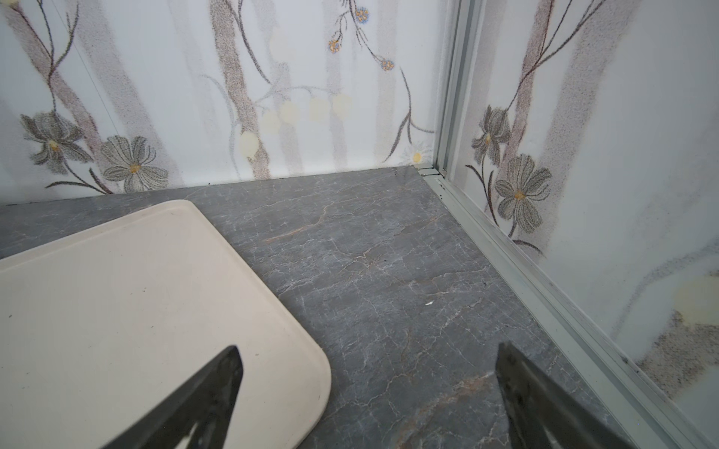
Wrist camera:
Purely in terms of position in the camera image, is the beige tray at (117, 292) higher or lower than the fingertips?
higher
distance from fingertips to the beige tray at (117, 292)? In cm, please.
32.4 centimetres
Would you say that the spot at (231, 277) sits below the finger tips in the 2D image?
no
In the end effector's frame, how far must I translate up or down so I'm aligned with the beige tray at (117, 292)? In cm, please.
down: 10.1 centimetres
